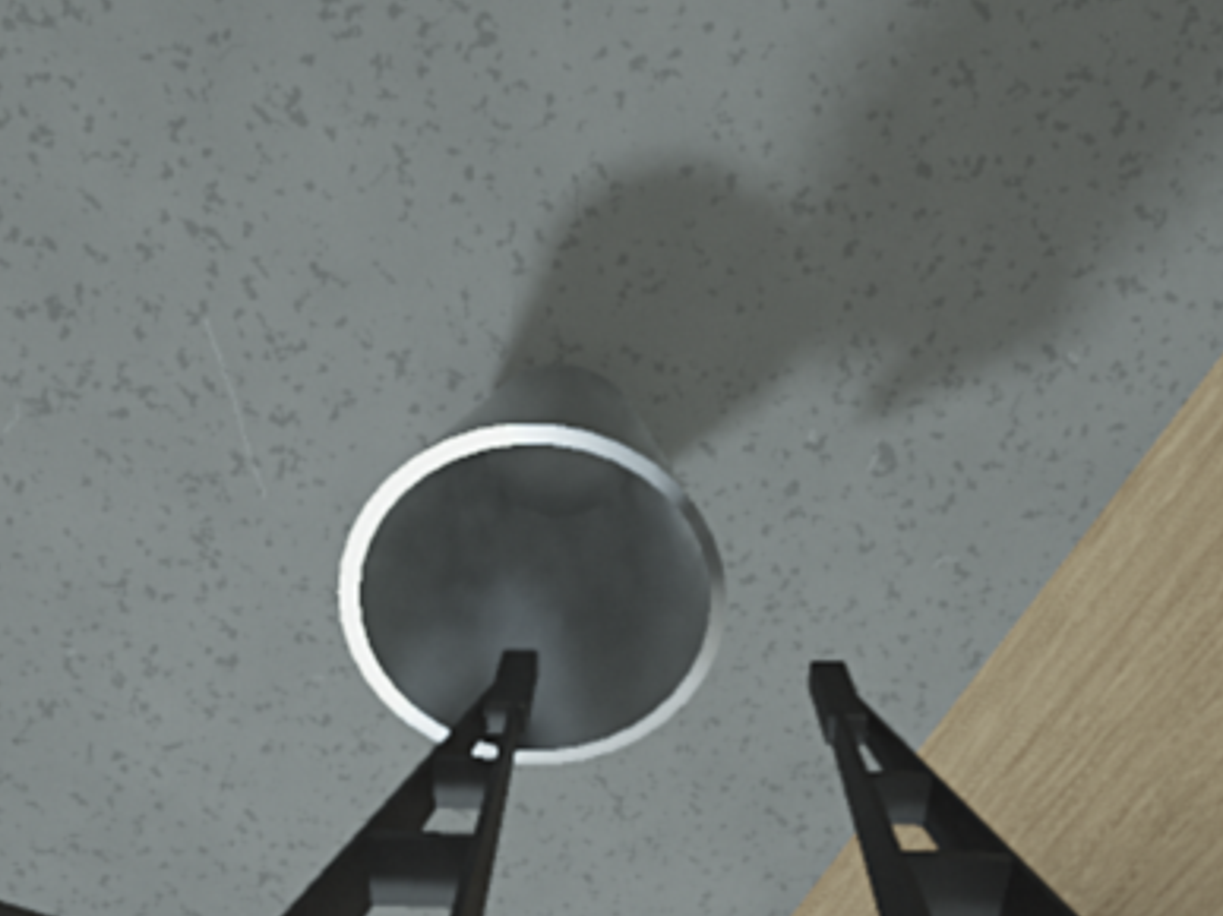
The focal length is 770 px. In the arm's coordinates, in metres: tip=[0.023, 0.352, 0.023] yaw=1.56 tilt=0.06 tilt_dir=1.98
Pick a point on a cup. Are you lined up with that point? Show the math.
Cup: at (538, 570)
Spot straight below the gripper: (648, 511)
Gap right in the picture ≈ -0.033 m
Gap up in the picture ≈ -0.003 m
Picture right, in the arm's axes = (cos(yaw), sin(yaw)) = (cos(1.56), sin(1.56)) = (0.011, 1.000)
Picture up, in the arm's axes = (-sin(yaw), cos(yaw)) = (-1.000, 0.011)
Move = gap right × picture right + gap up × picture up = -0.033 × (0.011, 1.000) + (-0.003) × (-1.000, 0.011) = (0.003, -0.033) m
Target = tip + move = (0.023, 0.352) + (0.003, -0.033) = (0.026, 0.319) m
Length of the move = √(0.003² + (-0.033)²) = 0.033 m
Lined up (within 0.02 m)? 0.033 ≥ 0.02, so no
